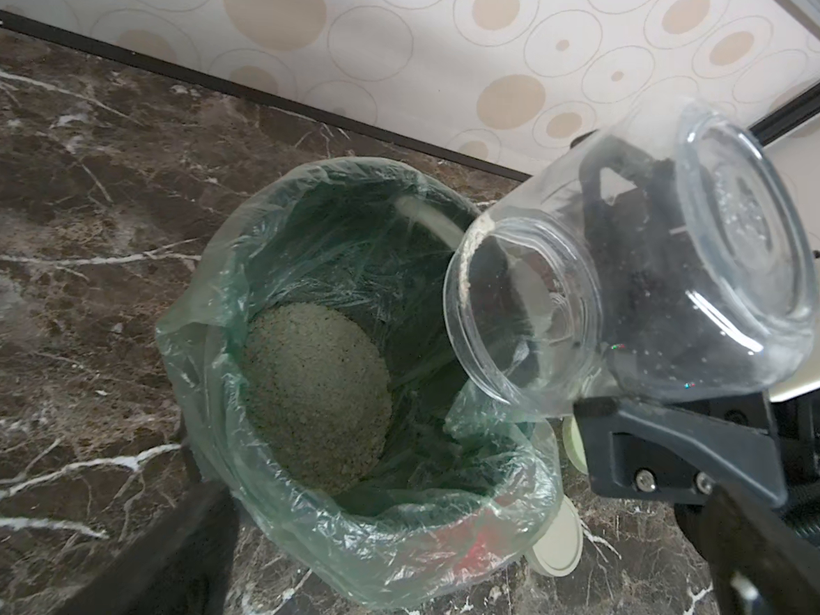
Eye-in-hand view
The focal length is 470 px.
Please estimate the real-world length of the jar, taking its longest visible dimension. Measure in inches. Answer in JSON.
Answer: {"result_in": 4.7}
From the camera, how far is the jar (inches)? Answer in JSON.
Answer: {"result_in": 4.6}
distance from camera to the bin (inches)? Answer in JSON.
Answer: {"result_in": 8.2}
